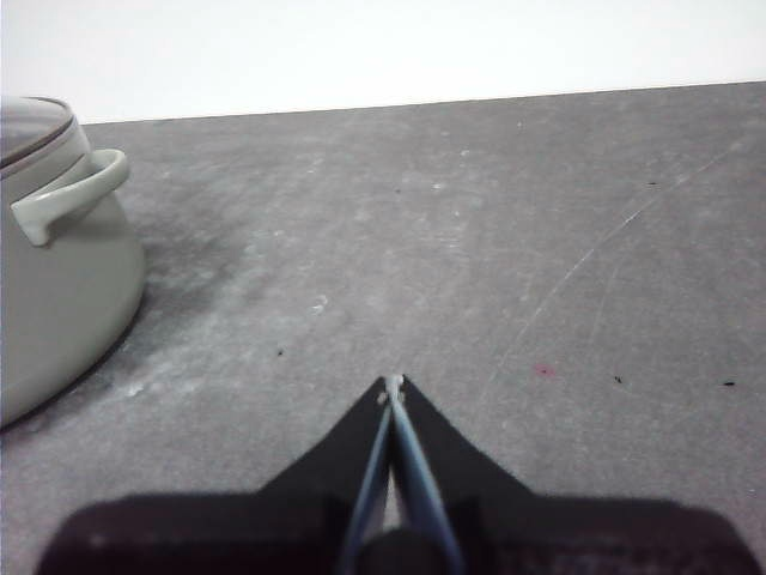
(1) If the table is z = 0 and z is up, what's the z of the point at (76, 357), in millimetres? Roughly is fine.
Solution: 29mm.
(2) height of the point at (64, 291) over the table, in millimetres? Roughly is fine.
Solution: 67mm.
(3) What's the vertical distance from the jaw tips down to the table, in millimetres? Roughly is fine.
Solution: 118mm.
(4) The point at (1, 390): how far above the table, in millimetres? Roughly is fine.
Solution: 38mm.
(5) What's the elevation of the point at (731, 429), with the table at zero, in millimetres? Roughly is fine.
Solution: 0mm.
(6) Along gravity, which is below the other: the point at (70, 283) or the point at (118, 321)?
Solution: The point at (118, 321).
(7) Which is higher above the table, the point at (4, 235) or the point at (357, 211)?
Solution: The point at (4, 235).
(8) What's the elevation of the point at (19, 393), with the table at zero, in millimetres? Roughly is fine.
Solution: 31mm.
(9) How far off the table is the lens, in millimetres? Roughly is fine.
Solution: 214mm.
